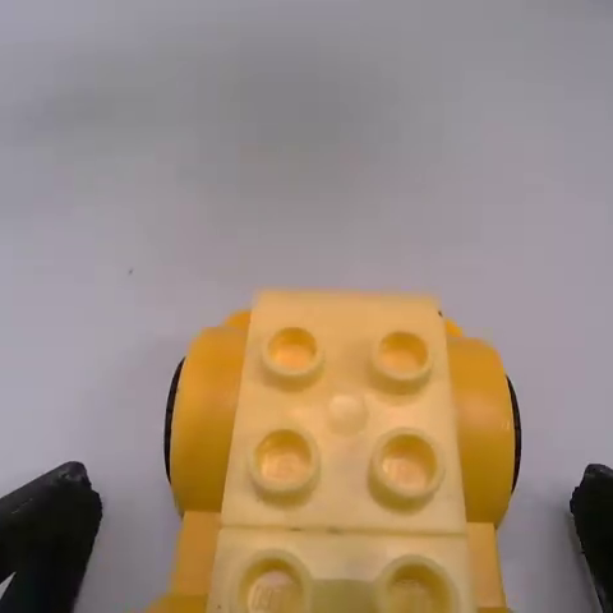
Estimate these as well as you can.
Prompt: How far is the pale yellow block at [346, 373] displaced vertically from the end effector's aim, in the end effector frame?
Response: Up by 3.1cm

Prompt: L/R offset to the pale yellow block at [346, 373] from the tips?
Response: Right by 0.2cm

